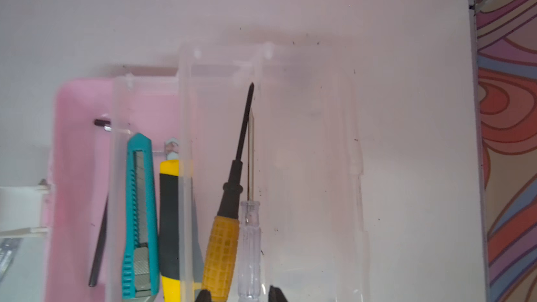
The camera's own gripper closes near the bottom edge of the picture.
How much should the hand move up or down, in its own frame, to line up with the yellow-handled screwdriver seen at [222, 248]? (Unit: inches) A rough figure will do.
down by 1 inch

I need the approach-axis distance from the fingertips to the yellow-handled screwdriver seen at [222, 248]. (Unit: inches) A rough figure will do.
2 inches

